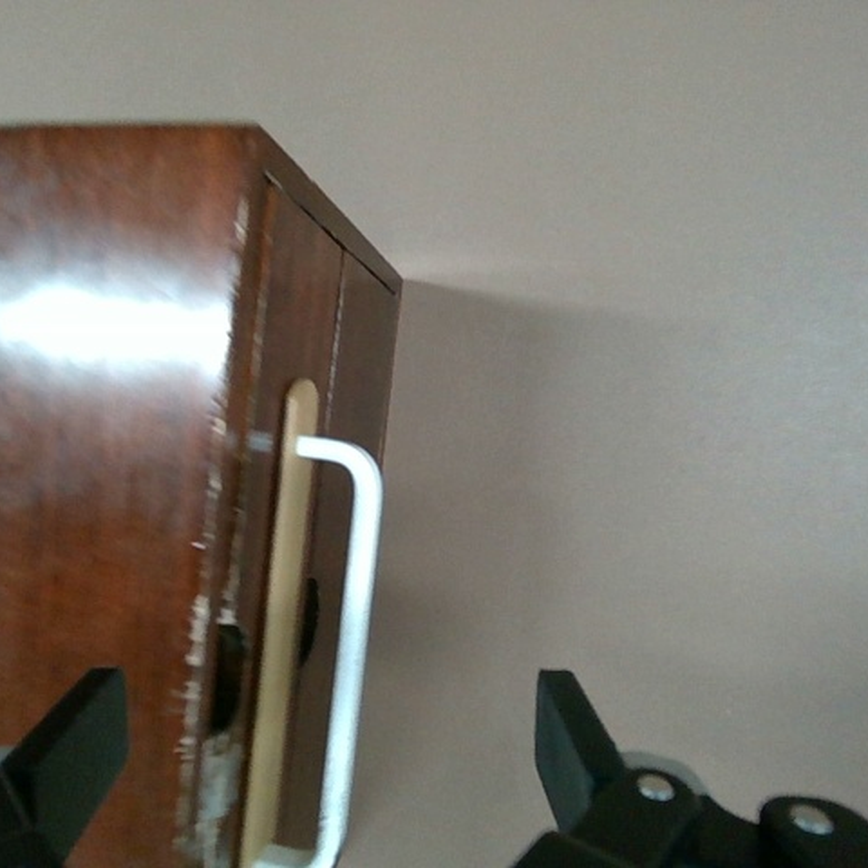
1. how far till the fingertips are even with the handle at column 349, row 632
Approximately 3.2 in.
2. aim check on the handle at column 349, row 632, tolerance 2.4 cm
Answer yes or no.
yes
